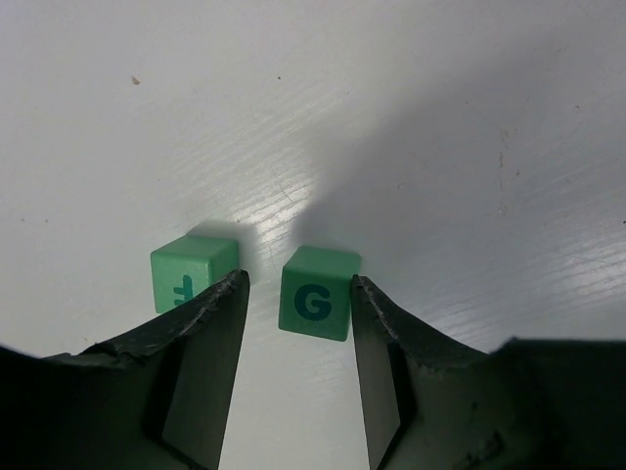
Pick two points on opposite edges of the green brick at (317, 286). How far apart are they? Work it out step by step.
Real span ~ 3.8 cm
Opposite edges: (309, 335), (324, 249)
Apparent span = sqrt((324 - 309)**2 + (335 - 249)**2) = 87 px
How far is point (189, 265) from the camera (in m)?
0.163
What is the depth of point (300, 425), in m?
0.211
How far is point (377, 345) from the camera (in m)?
0.089
